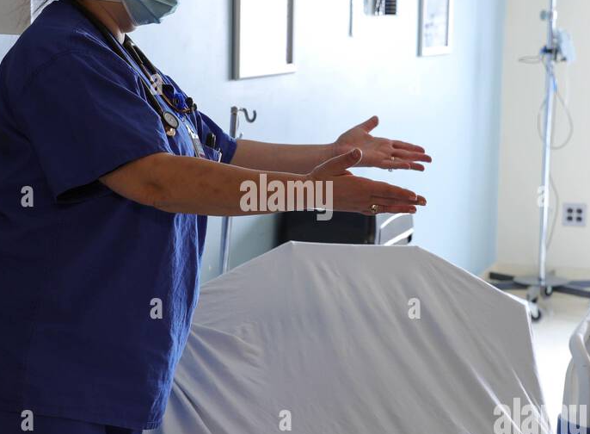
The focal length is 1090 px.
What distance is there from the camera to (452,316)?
2142 millimetres

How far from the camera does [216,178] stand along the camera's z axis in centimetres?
149

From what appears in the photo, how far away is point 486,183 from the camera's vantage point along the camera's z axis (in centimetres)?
559

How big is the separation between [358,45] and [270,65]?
29.4 inches

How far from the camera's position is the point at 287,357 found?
2050 millimetres

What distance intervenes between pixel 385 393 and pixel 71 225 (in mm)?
690

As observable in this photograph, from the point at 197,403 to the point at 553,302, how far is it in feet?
12.1

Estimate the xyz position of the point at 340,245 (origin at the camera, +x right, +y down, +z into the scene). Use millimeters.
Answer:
(94, 60, 2268)

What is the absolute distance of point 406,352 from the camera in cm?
206

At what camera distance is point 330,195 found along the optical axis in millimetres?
1571

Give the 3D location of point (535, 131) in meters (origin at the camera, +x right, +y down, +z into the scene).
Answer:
(1.27, -0.45, 5.77)

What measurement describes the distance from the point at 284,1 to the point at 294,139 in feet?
1.39

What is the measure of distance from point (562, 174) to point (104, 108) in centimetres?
450

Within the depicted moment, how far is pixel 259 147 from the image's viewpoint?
2067mm

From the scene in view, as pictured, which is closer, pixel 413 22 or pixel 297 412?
pixel 297 412

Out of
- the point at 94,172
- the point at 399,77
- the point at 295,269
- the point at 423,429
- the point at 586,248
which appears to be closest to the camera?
the point at 94,172

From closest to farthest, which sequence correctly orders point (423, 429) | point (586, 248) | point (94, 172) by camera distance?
point (94, 172), point (423, 429), point (586, 248)

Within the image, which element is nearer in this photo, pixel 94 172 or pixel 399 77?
pixel 94 172

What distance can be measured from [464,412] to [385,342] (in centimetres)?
23

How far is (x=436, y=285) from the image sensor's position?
2.20m

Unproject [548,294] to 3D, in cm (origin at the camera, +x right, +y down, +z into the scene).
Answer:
(124, 38, 532)

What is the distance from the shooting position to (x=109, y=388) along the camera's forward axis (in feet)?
5.17

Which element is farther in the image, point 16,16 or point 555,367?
point 555,367
